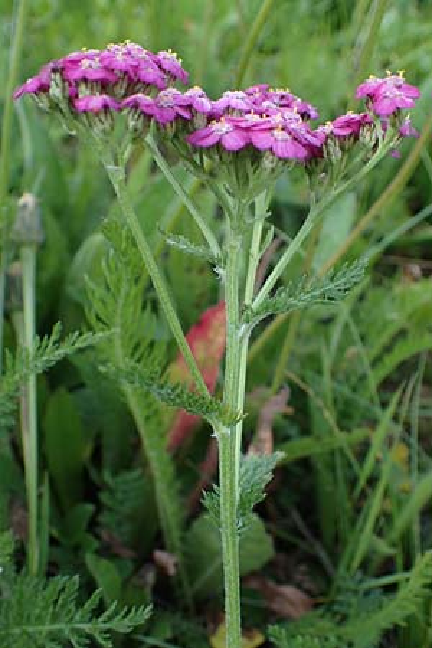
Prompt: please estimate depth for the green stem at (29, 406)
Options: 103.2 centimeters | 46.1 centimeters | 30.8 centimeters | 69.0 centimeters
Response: 30.8 centimeters

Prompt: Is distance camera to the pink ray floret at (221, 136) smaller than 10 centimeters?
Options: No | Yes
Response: No

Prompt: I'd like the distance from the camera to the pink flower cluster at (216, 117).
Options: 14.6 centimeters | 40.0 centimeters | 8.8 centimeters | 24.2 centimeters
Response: 24.2 centimeters

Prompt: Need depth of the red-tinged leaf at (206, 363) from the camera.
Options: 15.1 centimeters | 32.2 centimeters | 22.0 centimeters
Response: 32.2 centimeters

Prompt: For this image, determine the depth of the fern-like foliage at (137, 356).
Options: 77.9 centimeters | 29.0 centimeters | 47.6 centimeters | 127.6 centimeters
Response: 29.0 centimeters

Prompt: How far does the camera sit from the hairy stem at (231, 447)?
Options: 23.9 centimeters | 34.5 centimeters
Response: 23.9 centimeters

